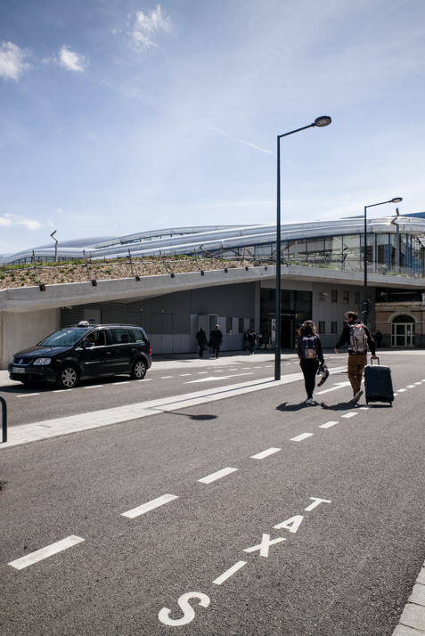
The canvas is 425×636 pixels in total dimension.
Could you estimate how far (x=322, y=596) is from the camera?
283 centimetres

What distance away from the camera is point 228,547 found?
3.42 meters

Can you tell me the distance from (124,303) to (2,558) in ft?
74.1

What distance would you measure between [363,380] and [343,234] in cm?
3195

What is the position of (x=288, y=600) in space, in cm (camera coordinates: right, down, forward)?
(45, 167, 278)

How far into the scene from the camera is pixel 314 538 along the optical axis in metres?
3.59

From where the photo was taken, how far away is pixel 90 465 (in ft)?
18.0

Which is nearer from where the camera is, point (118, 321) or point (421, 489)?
point (421, 489)

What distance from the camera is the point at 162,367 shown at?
19.5 m

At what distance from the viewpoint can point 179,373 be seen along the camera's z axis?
17016mm

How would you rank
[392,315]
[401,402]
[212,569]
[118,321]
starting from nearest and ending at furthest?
1. [212,569]
2. [401,402]
3. [118,321]
4. [392,315]

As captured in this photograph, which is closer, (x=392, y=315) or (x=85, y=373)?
(x=85, y=373)

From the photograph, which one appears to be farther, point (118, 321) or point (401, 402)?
point (118, 321)

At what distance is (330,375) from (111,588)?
14538 millimetres

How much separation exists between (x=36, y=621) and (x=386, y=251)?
146ft

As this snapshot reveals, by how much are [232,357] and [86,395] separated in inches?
609

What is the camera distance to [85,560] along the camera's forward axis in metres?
3.23

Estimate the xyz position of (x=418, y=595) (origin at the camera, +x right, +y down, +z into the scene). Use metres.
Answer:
(1.25, 1.69, 2.86)

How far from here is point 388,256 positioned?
1694 inches

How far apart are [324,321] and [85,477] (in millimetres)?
36673

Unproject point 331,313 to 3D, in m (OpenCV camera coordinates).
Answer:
(10.32, -0.35, 40.69)

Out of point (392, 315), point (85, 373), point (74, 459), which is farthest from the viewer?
point (392, 315)

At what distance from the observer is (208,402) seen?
10.3 m
